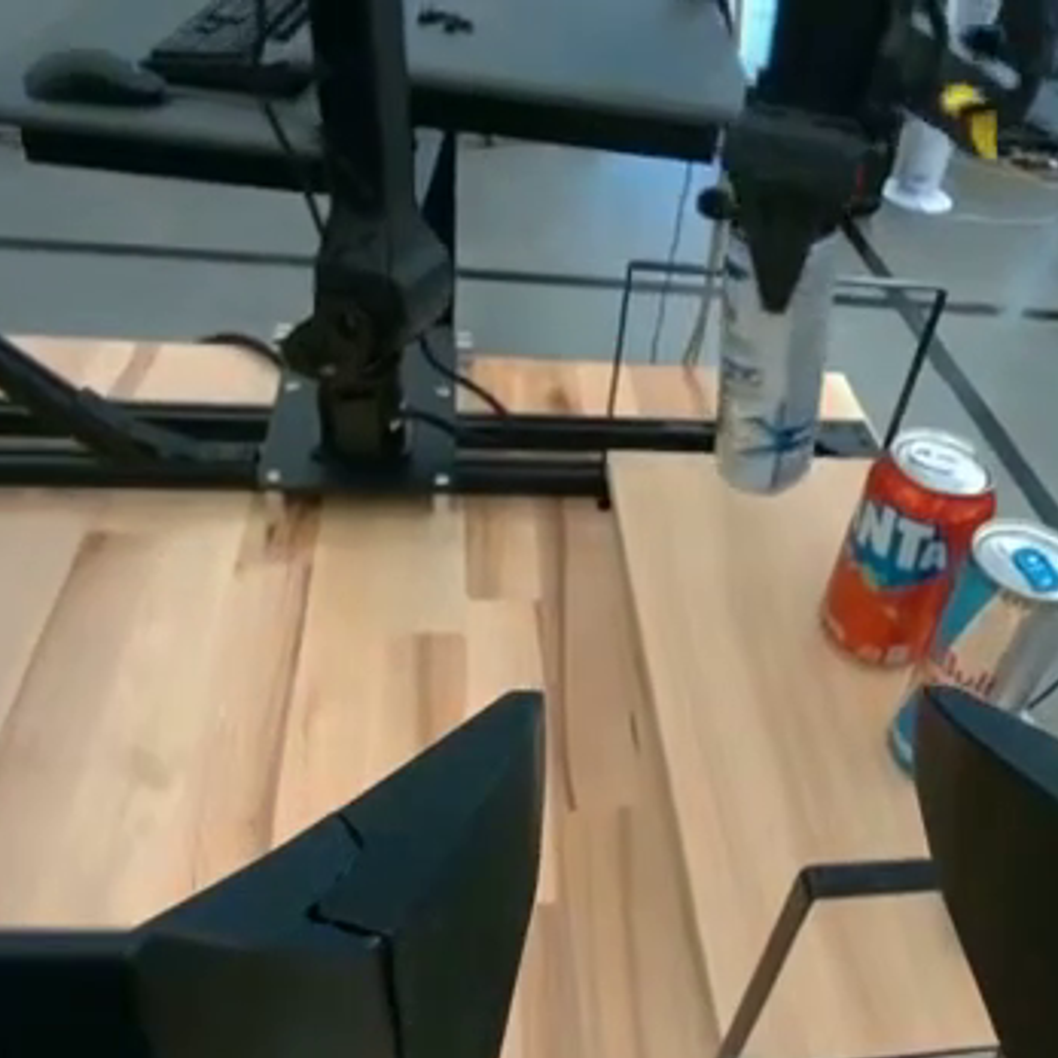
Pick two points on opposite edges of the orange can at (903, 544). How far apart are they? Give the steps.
Physical span ≈ 12.6 cm
Endpoints: (849, 650), (959, 439)
Span in the image = √((959 − 849)² + (650 − 439)²) = 238 px
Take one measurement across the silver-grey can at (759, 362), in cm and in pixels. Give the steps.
Physical span ≈ 5.4 cm
Endpoints: (721, 360), (824, 366)
Span in the image = √((824 − 721)² + (366 − 360)²) = 103 px
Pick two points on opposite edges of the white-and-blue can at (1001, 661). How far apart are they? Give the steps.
Physical span ≈ 5.1 cm
Endpoints: (935, 628), (1042, 681)
Span in the image = √((1042 − 935)² + (681 − 628)²) = 119 px
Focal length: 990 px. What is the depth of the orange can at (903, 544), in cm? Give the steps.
Distance from the camera = focal length × physical span ÷ span in the image = 990 × 12.6 ÷ 238 = 52.4 cm
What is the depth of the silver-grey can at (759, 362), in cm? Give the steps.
Distance from the camera = focal length × physical span ÷ span in the image = 990 × 5.4 ÷ 103 = 51.9 cm
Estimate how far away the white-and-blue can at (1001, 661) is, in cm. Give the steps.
Distance from the camera = focal length × physical span ÷ span in the image = 990 × 5.1 ÷ 119 = 42.4 cm
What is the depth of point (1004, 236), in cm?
355.2
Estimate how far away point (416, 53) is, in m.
0.939
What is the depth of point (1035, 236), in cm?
359.2
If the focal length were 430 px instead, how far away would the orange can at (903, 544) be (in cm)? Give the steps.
Distance from the camera = focal length × physical span ÷ span in the image = 430 × 12.6 ÷ 238 = 22.8 cm
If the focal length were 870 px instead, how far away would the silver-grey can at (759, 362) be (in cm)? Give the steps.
Distance from the camera = focal length × physical span ÷ span in the image = 870 × 5.4 ÷ 103 = 45.6 cm
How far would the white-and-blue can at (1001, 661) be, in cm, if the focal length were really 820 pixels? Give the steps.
Distance from the camera = focal length × physical span ÷ span in the image = 820 × 5.1 ÷ 119 = 35.1 cm
